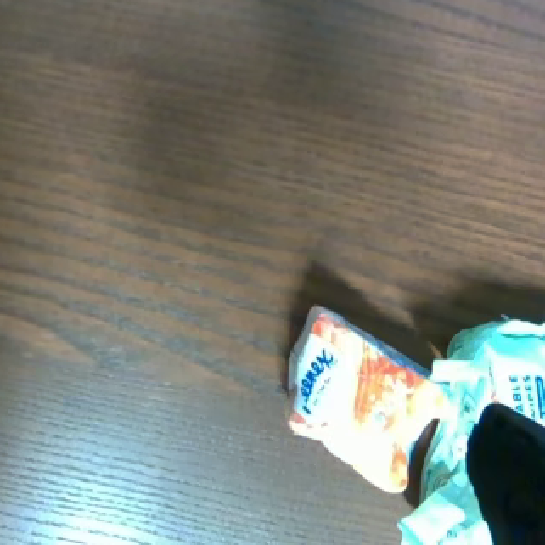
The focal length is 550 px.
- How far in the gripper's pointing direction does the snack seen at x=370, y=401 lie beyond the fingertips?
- Approximately 0.095m.
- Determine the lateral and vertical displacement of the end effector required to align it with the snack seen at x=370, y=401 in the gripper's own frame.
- 0.066m to the right, 0.079m down.
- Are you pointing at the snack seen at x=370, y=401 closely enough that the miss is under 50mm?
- Nope.
